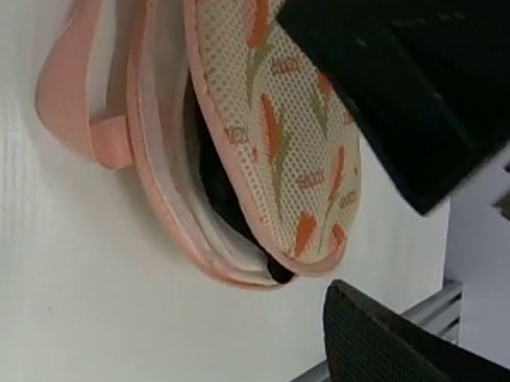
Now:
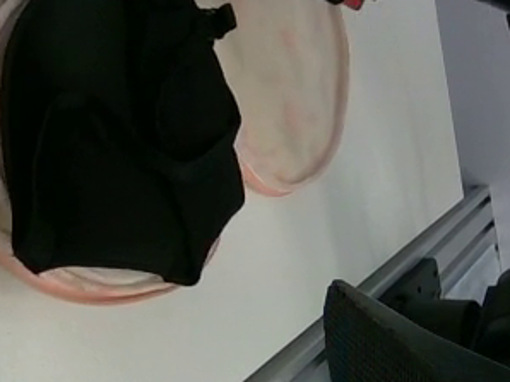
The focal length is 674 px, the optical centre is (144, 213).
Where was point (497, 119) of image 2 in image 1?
[486, 222]
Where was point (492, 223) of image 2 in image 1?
[457, 320]
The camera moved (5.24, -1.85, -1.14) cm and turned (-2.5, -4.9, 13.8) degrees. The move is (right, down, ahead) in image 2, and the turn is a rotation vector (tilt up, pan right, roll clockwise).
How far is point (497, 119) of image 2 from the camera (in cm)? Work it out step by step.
Match in image 1: (486, 222)
Lens distortion: small
Corrected for the turn = (486, 222) rotated by (2.5, 4.9, -13.8) degrees = (551, 99)
Disparity in x = 551 - 497 = 54 px
Pixels from centre = 551 - 144 = 407 px
Depth = (focal length * move right - pixels from centre * move ahead) / disparity = (674 * 5.24 - 407 * (-1.14)) / 54 = (3531.76 - (-463.98)) / 54 = 3995.74 / 54 = 74.0 cm
